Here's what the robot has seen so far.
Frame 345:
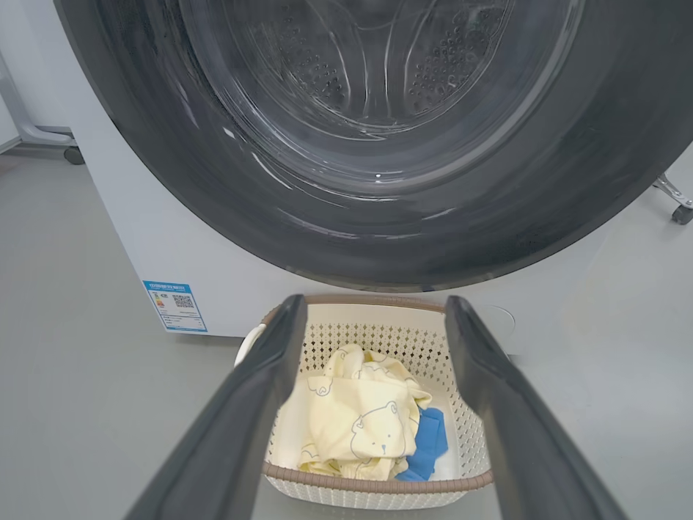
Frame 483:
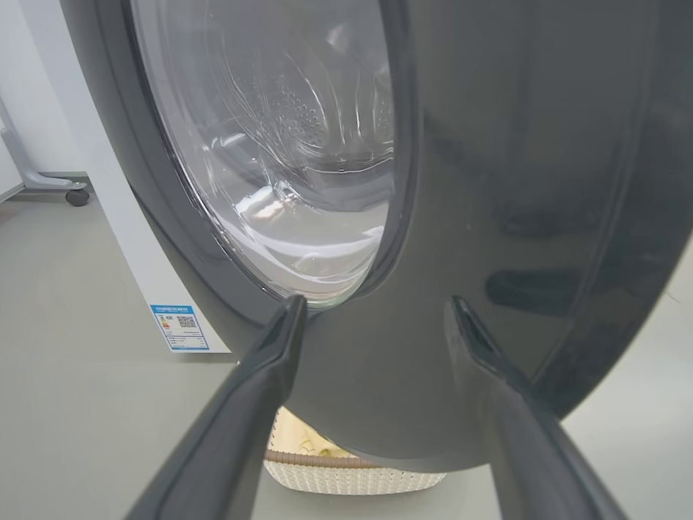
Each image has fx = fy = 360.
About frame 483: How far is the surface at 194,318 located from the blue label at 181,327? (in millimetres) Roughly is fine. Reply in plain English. About 32 mm, straight-line.
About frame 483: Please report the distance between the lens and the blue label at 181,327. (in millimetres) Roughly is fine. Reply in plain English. Estimated at 591 mm.
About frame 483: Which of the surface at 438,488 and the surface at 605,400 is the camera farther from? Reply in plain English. the surface at 605,400
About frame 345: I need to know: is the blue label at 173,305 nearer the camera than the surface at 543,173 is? No.
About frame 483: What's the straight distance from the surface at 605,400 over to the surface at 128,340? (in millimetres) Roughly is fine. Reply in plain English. That's roughly 842 mm.
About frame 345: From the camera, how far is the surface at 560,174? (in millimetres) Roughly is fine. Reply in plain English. The surface at 560,174 sits about 307 mm away.
